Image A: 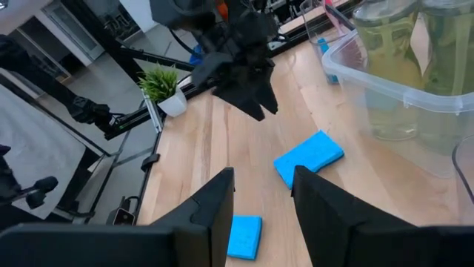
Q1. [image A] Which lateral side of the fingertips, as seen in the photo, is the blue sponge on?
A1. Right

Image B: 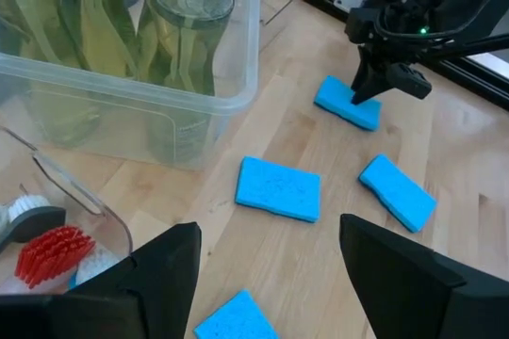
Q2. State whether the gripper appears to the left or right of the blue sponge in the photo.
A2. Left

